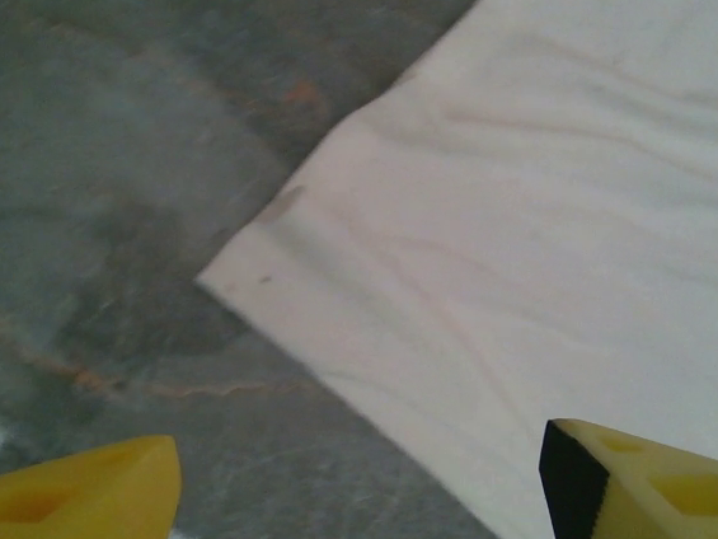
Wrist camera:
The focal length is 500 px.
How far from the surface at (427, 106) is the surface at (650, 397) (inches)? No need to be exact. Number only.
9
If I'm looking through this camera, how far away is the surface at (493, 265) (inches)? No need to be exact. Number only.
11
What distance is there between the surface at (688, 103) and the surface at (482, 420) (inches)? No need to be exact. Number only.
10
